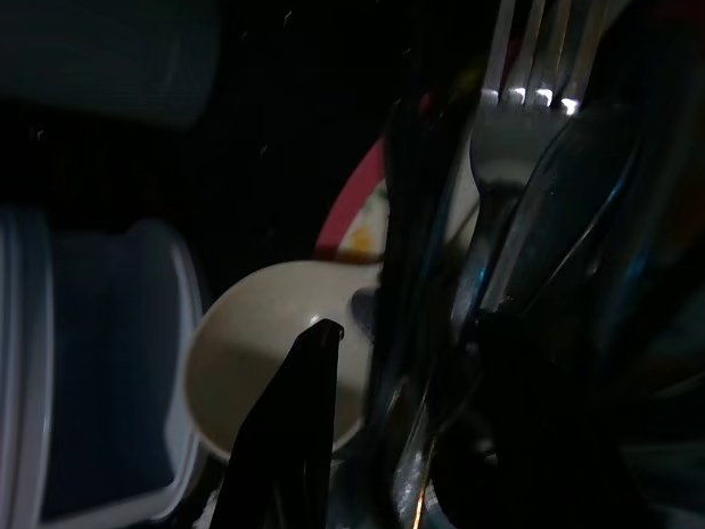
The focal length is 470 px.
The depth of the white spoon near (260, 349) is 192 mm.
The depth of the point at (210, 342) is 183 mm.
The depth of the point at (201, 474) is 291 mm.
